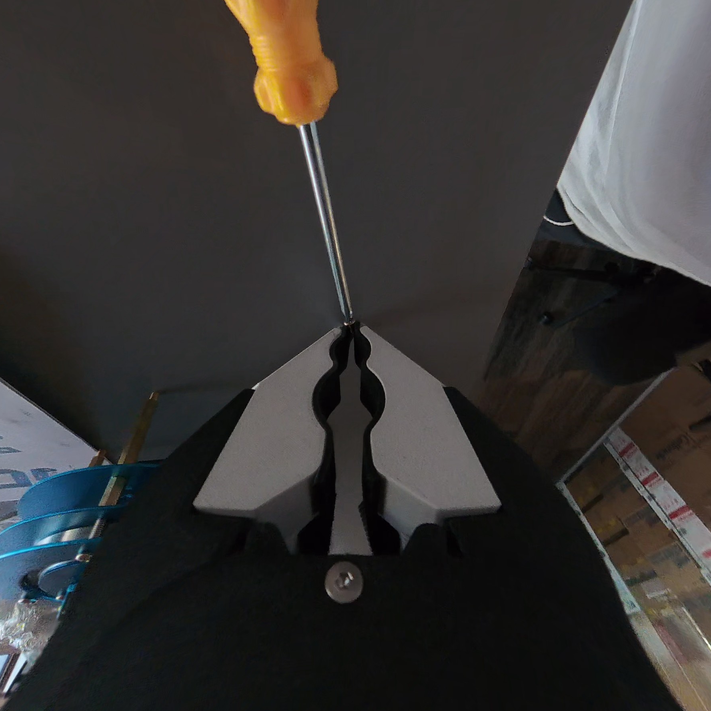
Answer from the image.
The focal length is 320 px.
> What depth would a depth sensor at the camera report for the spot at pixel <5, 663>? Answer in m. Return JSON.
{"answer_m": 3.38}
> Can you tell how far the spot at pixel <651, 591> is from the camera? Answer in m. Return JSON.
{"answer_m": 2.32}
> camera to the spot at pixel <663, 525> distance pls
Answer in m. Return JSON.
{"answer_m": 2.20}
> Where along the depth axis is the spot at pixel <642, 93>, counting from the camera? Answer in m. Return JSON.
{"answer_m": 0.18}
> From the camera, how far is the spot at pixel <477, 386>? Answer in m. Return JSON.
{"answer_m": 1.98}
